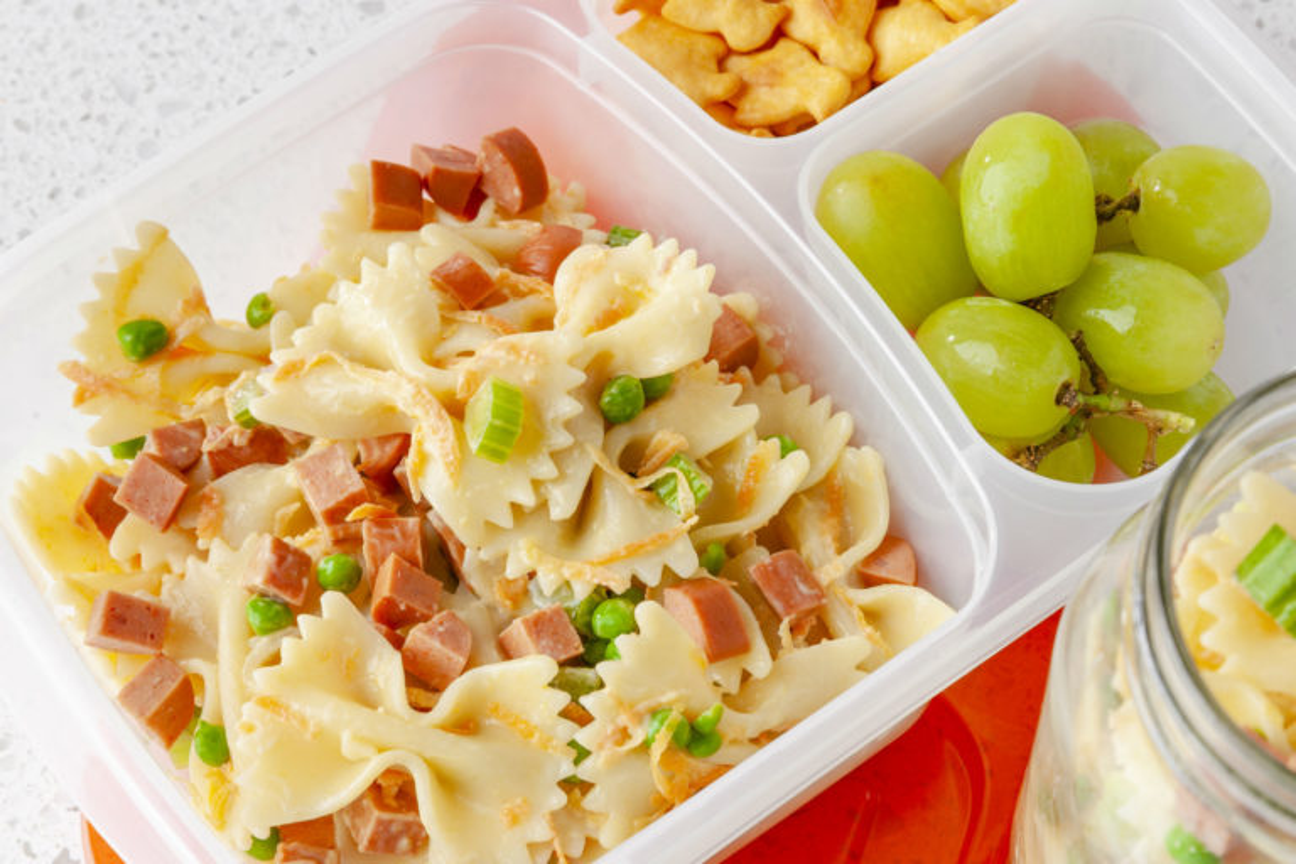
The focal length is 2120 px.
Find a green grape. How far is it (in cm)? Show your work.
Pixel: (1026, 206)
Endpoints: (1025, 113), (1028, 299)
Apparent size = sqrt((1028 - 1025)^2 + (299 - 113)^2) = 186 px
Actual size ≈ 2.8 cm
Depth = focal length * actual size / apparent size = 2120 * 2.8 / 186 = 31.9 cm
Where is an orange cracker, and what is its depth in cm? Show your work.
Pixel: (785, 85)
Endpoints: (724, 68), (849, 86)
Apparent size = sqrt((849 - 724)^2 + (86 - 68)^2) = 126 px
Actual size ≈ 2.2 cm
Depth = focal length * actual size / apparent size = 2120 * 2.2 / 126 = 37.0 cm
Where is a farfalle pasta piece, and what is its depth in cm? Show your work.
Pixel: (637, 306)
Endpoints: (554, 291), (714, 319)
Apparent size = sqrt((714 - 554)^2 + (319 - 291)^2) = 162 px
Actual size ≈ 2.6 cm
Depth = focal length * actual size / apparent size = 2120 * 2.6 / 162 = 34.0 cm
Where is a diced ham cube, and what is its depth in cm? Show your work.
Pixel: (161, 699)
Endpoints: (151, 660), (171, 745)
Apparent size = sqrt((171 - 151)^2 + (745 - 660)^2) = 87 px
Actual size ≈ 1.3 cm
Depth = focal length * actual size / apparent size = 2120 * 1.3 / 87 = 31.7 cm
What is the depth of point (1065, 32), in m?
0.366
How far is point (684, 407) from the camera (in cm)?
33.7
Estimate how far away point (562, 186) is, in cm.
38.1
